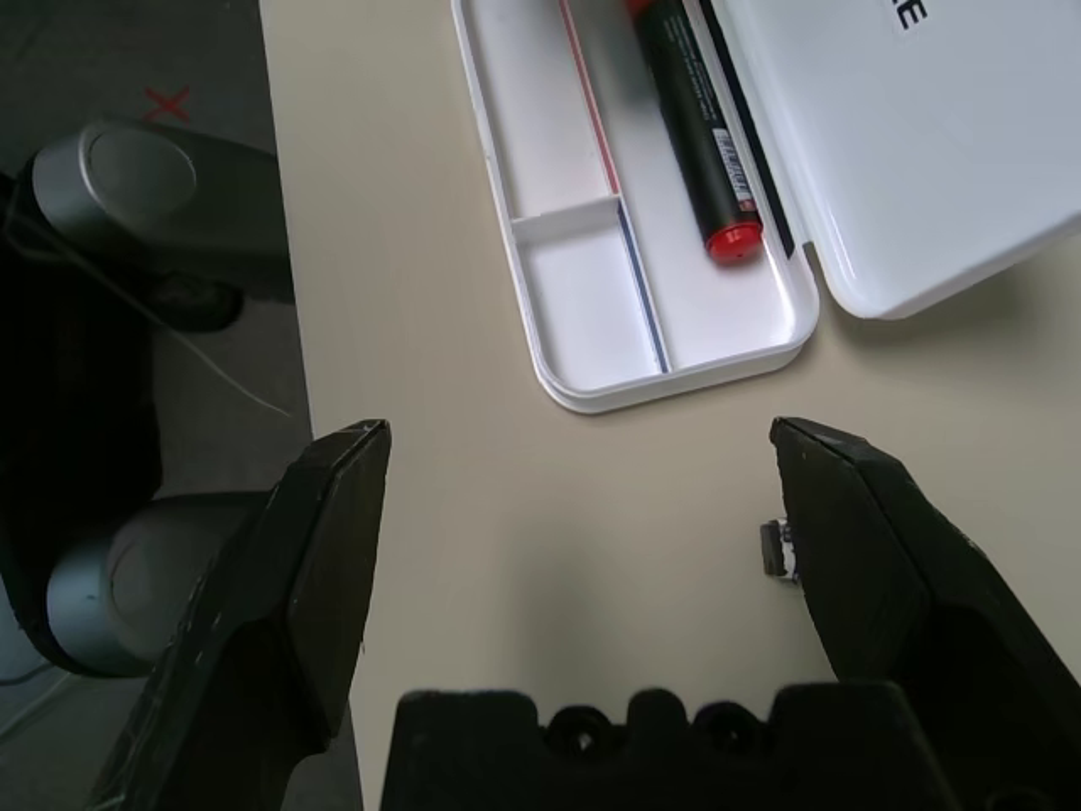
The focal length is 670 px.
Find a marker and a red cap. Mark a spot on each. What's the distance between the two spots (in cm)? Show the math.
Marker: pixel (715, 178), depth ≈ 20.6 cm
Red cap: pixel (733, 244), depth ≈ 20.4 cm
Difference across the image ≈ 2.2 cm
Depth difference = 20.6 - 20.4 = 0.2 cm
Straight-line distance = √(difference across the image² + depth difference²) = √(2.2² + 0.2²) = 2.2 cm
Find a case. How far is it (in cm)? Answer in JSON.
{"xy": [906, 130], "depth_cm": 17.7}
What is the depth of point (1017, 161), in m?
0.15
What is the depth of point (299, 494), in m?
0.09
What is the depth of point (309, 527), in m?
0.09
